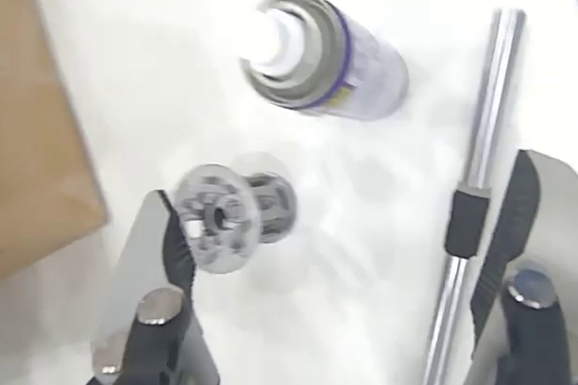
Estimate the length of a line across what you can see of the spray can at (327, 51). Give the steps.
True span ≈ 4.1 cm
Edges: (311, 114), (338, 10)
Apparent span = √((338 - 311)² + (114 - 10)²) = 107 px
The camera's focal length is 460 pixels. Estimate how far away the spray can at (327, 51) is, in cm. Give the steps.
Depth = focal length × true span / apparent span = 460 × 4.1 / 107 = 17.6 cm
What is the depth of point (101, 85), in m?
0.343
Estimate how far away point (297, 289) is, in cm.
29.4
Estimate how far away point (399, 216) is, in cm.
26.3
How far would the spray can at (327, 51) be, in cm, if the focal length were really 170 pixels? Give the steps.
Depth = focal length × true span / apparent span = 170 × 4.1 / 107 = 6.5 cm
